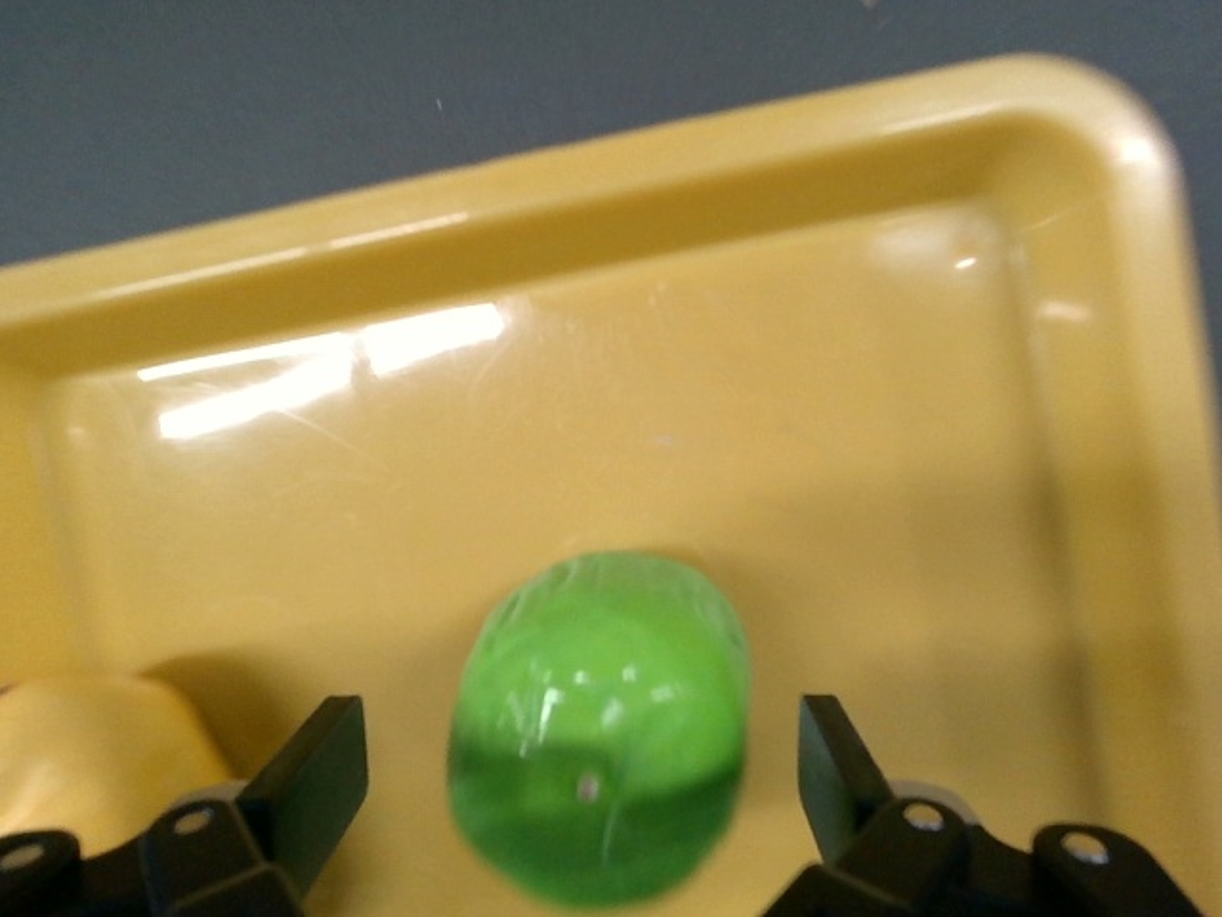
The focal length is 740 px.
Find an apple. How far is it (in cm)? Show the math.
Position in the image: (600, 717)
Edges: (453, 720), (745, 739)
Size in pixels = √((745 − 453)² + (739 − 720)²) = 293 px
Physical size ≈ 6.2 cm
Depth = focal length × physical size / size in pixels = 740 × 6.2 / 293 = 15.7 cm
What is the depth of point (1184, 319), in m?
0.170
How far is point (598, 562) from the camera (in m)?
0.189
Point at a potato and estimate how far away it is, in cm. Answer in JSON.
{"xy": [86, 757], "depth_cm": 17.1}
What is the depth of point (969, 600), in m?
0.203
